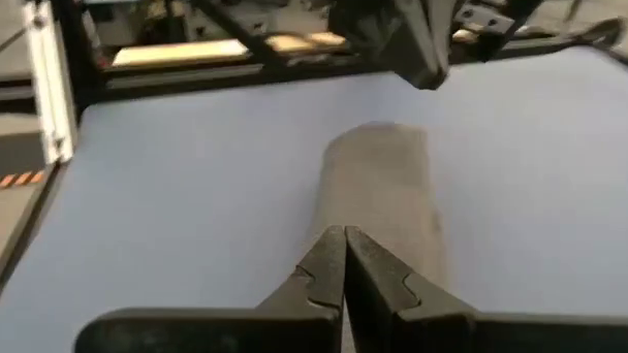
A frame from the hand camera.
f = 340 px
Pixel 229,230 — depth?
Around 23.8 centimeters.
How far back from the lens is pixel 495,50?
Close to 22.8 centimeters.
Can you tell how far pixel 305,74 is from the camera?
42.8 centimeters or so.
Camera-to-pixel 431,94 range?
It's 40.1 centimeters away.
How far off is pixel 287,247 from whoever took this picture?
Close to 22.8 centimeters.
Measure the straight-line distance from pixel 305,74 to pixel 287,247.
26.8 centimeters or so.
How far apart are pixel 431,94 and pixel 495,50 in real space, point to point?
About 17.4 centimeters, straight-line.
